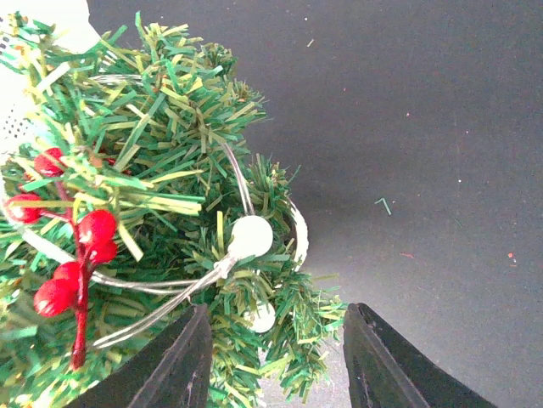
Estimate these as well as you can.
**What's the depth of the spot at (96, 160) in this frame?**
It's 0.077 m away.

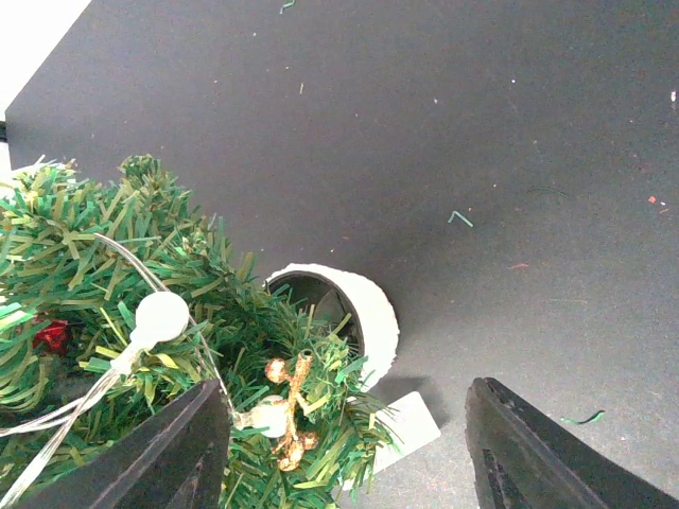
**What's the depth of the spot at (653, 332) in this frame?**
It's 0.226 m away.

